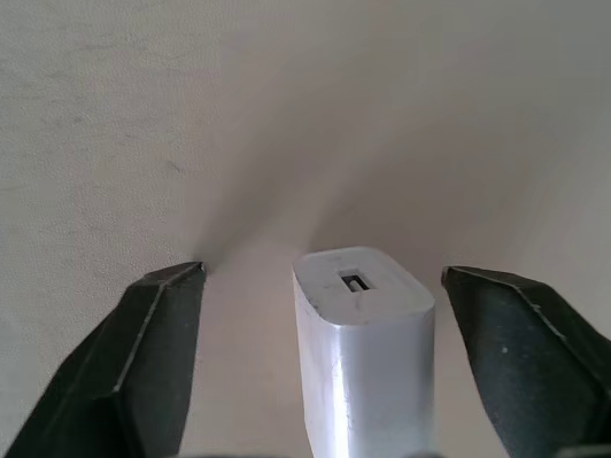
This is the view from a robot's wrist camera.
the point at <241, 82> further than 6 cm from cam yes
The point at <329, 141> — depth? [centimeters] roughly 11.2 cm
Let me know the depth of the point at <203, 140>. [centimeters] roughly 10.6 cm
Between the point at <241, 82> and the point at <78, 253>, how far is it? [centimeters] roughly 5.6 cm
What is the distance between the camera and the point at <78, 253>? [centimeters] roughly 10.6 cm
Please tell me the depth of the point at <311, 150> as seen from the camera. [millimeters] roughly 112 mm
